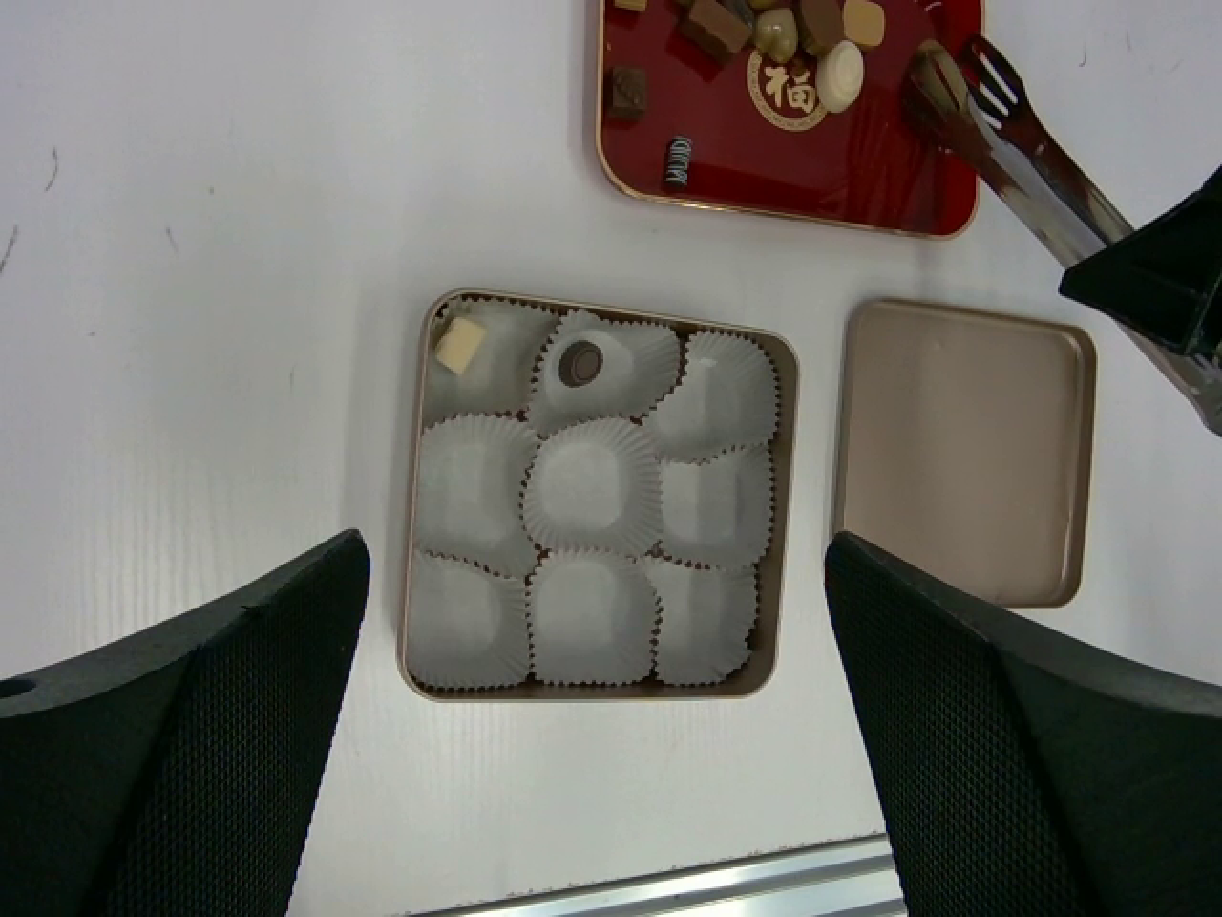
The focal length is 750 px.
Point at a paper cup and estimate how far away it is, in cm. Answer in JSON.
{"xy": [592, 497], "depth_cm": 38.5}
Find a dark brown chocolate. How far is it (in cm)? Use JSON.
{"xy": [631, 85], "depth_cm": 39.0}
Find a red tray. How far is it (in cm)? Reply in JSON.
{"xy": [854, 167], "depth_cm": 44.0}
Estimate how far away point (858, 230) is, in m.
0.443
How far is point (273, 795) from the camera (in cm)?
10.7
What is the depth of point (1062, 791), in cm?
7.5
